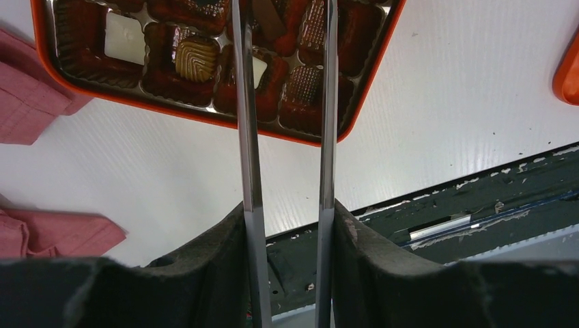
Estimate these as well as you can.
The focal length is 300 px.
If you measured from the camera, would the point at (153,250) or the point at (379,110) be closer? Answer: Looks like the point at (379,110).
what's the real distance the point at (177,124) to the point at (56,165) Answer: ~11.0 cm
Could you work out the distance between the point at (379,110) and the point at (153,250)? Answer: Roughly 26.2 cm in a straight line.
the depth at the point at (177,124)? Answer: 24.0 cm from the camera.
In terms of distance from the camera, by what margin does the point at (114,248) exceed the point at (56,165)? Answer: Something like 5.1 cm.
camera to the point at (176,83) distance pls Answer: Maybe 18.9 cm.
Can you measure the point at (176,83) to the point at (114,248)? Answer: Somewhere around 20.4 cm.
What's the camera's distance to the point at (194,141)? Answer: 24.9 cm from the camera.
